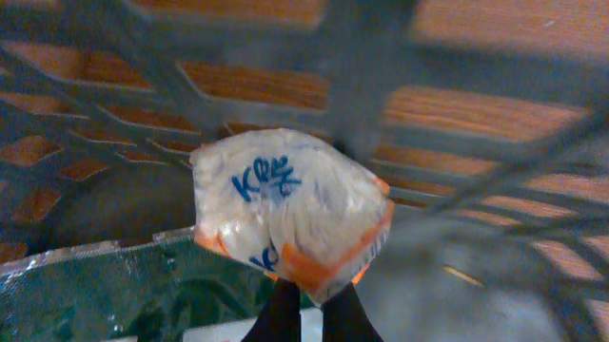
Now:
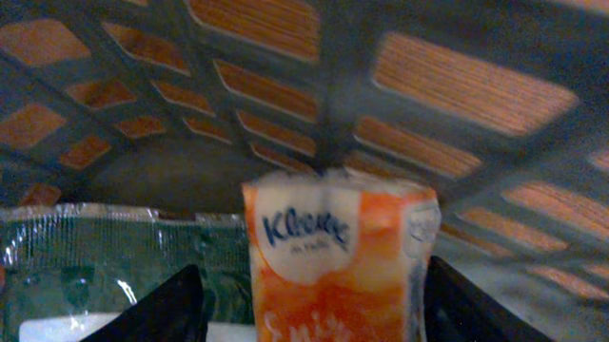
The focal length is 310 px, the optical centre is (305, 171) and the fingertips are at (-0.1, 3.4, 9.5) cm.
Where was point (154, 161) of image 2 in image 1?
[109, 196]
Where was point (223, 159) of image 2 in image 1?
[170, 179]
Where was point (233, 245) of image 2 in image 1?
[195, 255]
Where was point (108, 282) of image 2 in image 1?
[88, 317]
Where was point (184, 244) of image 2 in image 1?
[150, 265]
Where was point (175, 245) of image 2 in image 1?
[143, 268]
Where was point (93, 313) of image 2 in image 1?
out of view
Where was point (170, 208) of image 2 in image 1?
[131, 236]
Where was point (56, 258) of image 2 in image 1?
[35, 306]
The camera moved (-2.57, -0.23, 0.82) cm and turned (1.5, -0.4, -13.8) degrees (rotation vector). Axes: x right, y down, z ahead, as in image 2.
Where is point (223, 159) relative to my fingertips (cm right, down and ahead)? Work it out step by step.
In image 1: (170, 179)
Lens distortion: small
With the camera's turn undone = (170, 179) rotated by (-1.5, 0.4, 13.8) degrees = (174, 155)
Shift in x = 174 - 223 = -49 px
Pixels from centre = 174 - 305 = -131 px
Depth = (focal length · move right - pixels from centre · move ahead) / shift = (310 · (-2.57) - (-131) · 0.82) / (-49) = (-796.7 - (-107.42)) / (-49) = -689.28 / (-49) = 14.1 cm
Right of the camera = (x - centre x) · depth / focal length = (223 - 305) · 14.1 / 310 = -3.7 cm
Down from the camera = (y - centre y) · depth / focal length = (159 - 171) · 14.1 / 310 = -0.5 cm
Offset = (right, down, depth) - fingertips = (-3.7, -0.5, 14.1) - (-0.1, 3.4, 9.5) = (-3.6, -3.9, 4.6) cm
If I closed now, would that point be between the fingertips? no
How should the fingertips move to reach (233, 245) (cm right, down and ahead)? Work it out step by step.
In image 1: (195, 255)
Lens distortion: small
With the camera's turn undone = (195, 255) rotated by (-1.5, 0.4, 13.8) degrees = (179, 235)
Shift in x = 179 - 233 = -54 px
Pixels from centre = 179 - 305 = -126 px
Depth = (focal length · move right - pixels from centre · move ahead) / shift = (310 · (-2.57) - (-126) · 0.82) / (-54) = (-796.7 - (-103.32)) / (-54) = -693.38 / (-54) = 12.8 cm
Right of the camera = (x - centre x) · depth / focal length = (233 - 305) · 12.8 / 310 = -3.0 cm
Down from the camera = (y - centre y) · depth / focal length = (245 - 171) · 12.8 / 310 = 3.1 cm
Offset = (right, down, depth) - fingertips = (-3.0, 3.1, 12.8) - (-0.1, 3.4, 9.5) = (-2.9, -0.3, 3.3) cm
If I closed now, would that point be between the fingertips? no
